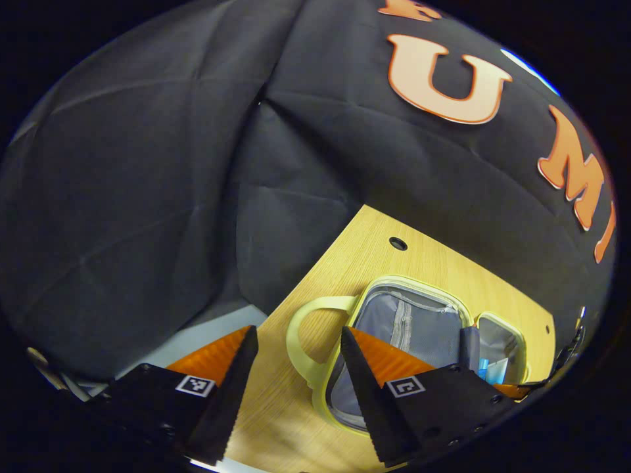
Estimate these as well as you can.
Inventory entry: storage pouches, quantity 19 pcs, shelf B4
Is the spot at [378, 190] nearer than 810 millimetres to the camera or not? True or false?
true

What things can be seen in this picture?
A yellow-green case with a handle, a wooden surface, black fabric, orange letters, gripper fingers

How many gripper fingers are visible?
There are two gripper fingers visible.

Which is closest to the camera between the desk at pixel [354, 242] and the spot at [298, 232]?
the desk at pixel [354, 242]

Estimate the distance between the camera and the spot at [351, 94]. Give it in mm.
460 millimetres

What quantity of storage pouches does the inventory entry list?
19 pcs

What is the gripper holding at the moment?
Nothing, it looks open and empty

